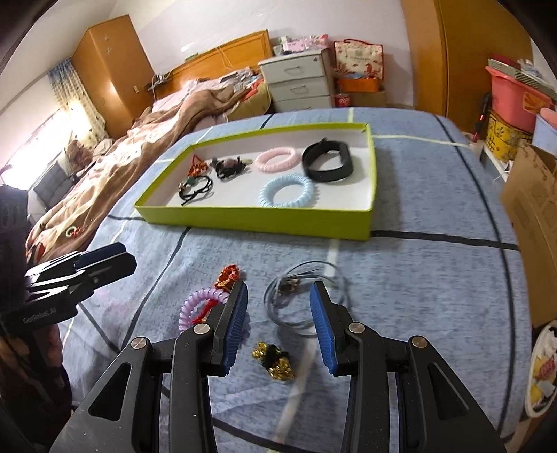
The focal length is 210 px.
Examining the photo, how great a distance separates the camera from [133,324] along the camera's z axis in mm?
156

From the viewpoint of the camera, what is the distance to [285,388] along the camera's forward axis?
104mm

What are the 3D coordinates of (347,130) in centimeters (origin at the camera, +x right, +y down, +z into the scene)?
(8.4, -12.3, 22.4)

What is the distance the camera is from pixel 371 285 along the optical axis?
13.0 centimetres

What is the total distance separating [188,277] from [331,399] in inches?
5.85

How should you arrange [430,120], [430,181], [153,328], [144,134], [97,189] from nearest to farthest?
1. [153,328]
2. [430,181]
3. [430,120]
4. [97,189]
5. [144,134]

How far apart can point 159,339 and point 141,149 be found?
0.880 m

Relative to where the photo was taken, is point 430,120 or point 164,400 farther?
point 430,120

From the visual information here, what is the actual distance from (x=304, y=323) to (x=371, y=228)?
8.9 centimetres

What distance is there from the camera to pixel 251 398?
0.338ft

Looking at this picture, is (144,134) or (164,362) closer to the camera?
(164,362)

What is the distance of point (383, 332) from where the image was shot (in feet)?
0.357

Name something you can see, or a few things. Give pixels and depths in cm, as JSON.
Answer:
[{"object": "purple coil", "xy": [193, 304], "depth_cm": 14.8}, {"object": "gold charm", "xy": [273, 361], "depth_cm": 10.9}]

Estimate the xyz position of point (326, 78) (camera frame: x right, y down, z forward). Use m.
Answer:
(0.287, -0.907, 0.991)

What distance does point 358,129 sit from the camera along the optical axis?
0.218m

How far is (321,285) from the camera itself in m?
0.112

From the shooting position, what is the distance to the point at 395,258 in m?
0.136

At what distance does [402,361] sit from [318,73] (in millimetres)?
1347
